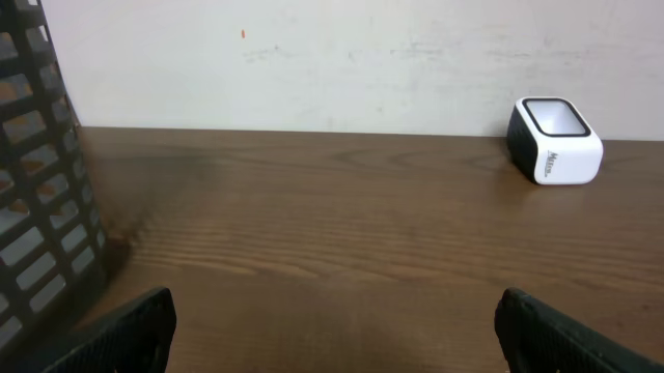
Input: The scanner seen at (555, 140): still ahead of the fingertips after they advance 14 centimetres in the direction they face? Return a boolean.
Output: true
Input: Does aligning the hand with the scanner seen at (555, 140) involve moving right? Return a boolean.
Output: true
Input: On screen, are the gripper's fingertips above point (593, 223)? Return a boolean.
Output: false
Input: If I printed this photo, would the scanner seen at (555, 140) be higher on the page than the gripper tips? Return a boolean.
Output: true
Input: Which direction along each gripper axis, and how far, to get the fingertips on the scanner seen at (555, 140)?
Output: right: 28.3 centimetres, down: 6.3 centimetres and forward: 34.1 centimetres
